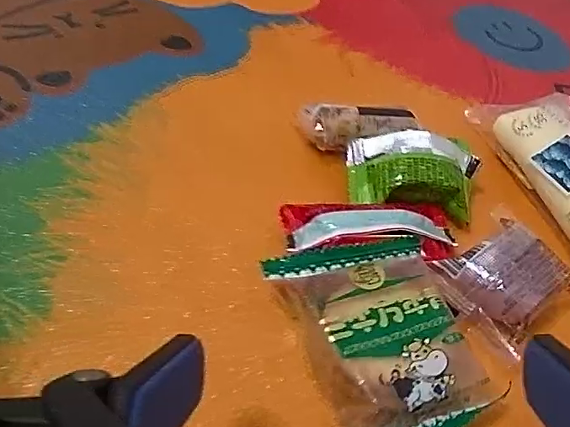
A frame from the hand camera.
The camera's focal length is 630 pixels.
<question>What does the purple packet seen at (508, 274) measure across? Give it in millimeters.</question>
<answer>~36 millimeters</answer>
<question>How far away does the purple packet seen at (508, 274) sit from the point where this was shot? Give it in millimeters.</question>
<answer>~233 millimeters</answer>
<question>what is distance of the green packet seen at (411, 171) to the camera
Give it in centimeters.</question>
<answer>~26.6 centimeters</answer>
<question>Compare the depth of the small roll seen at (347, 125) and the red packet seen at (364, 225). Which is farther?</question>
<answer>The small roll</answer>
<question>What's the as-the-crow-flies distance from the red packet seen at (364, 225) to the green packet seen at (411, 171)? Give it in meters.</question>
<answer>~0.036 meters</answer>
